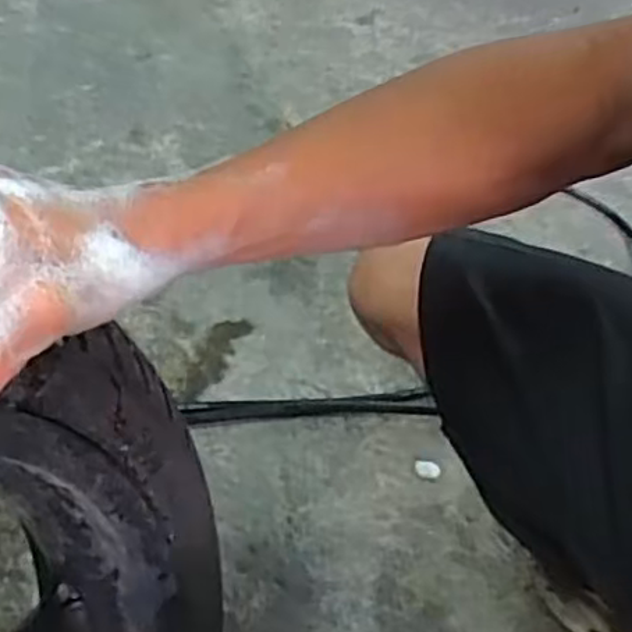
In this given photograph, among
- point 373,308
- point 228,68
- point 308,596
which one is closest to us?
point 373,308

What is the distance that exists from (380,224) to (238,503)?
460mm

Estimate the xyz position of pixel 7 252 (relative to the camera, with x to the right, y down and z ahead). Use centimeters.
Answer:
(-10.8, -2.2, 28.5)

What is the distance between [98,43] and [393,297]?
0.87m

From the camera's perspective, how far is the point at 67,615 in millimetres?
444

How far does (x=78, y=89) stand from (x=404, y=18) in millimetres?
603

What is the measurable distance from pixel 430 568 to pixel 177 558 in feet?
1.20

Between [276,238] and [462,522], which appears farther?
[462,522]

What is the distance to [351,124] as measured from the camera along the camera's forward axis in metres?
0.36

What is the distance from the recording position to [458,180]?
369 millimetres

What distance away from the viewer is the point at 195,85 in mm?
1250

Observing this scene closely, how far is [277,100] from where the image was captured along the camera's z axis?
121.9 cm

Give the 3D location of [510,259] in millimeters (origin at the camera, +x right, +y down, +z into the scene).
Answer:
(135, -41, 597)

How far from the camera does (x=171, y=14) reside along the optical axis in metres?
1.34

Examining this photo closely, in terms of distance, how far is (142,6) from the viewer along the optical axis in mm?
1342

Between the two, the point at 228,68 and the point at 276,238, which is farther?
the point at 228,68

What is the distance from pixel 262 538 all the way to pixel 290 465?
77 millimetres

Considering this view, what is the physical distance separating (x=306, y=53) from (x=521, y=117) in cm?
101.1

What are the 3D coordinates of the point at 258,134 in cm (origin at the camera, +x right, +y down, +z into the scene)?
(-8.1, -25.5, 115.3)

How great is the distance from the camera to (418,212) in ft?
1.23

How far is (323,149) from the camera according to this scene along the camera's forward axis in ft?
1.14

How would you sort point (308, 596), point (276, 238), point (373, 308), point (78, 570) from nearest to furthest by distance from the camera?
point (276, 238) < point (78, 570) < point (373, 308) < point (308, 596)
